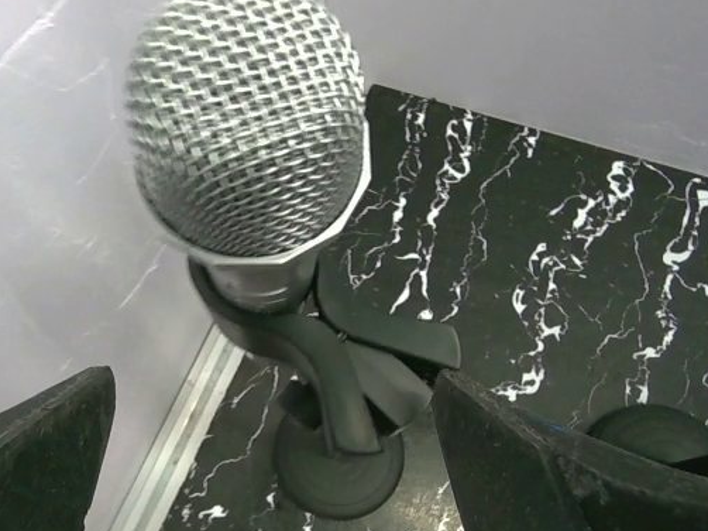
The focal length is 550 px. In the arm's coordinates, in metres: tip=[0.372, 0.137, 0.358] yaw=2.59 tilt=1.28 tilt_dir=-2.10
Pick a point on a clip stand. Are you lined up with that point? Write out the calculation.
Clip stand: pixel (349, 407)
Where the gripper would land if it went straight down: (306, 496)
Gap right in the picture: about 0.021 m
Gap up in the picture: about -0.002 m
Picture right, in the arm's axes = (cos(yaw), sin(yaw)) = (cos(2.59), sin(2.59)) = (-0.852, 0.524)
Picture up, in the arm's axes = (-sin(yaw), cos(yaw)) = (-0.524, -0.852)
Move = gap right * picture right + gap up * picture up = 0.021 * (-0.852, 0.524) + (-0.002) * (-0.524, -0.852) = (-0.017, 0.013) m
Goal = tip + move = (0.372, 0.137) + (-0.017, 0.013) = (0.355, 0.150) m
Distance to move = sqrt((-0.017)^2 + 0.013^2) = 0.021 m
Lined up (within 0.02 m)? 0.021 >= 0.02, so no
